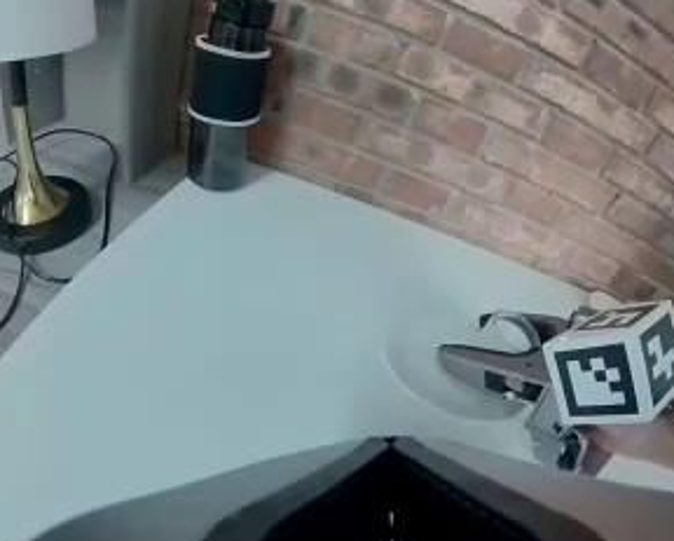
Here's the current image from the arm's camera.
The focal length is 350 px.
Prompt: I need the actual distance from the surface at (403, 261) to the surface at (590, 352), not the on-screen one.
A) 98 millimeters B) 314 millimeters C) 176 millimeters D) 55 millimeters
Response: B

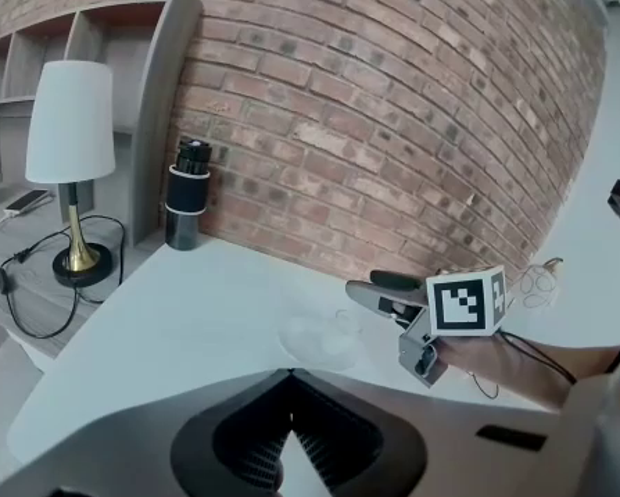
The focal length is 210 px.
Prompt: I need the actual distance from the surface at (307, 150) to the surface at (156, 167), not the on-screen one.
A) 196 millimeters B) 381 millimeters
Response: B

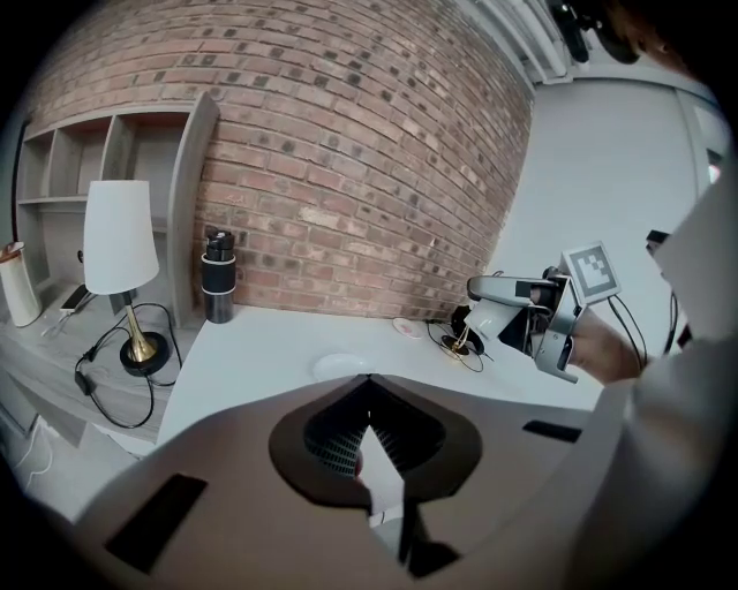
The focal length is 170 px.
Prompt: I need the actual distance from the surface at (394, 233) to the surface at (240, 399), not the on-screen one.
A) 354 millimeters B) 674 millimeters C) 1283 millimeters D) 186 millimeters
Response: B

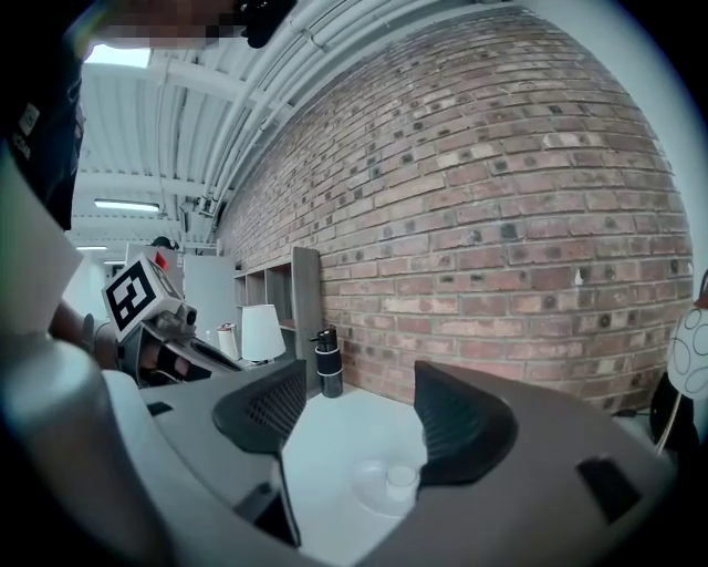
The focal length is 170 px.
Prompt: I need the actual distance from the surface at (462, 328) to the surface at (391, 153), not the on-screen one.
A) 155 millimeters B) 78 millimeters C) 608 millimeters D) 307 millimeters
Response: C

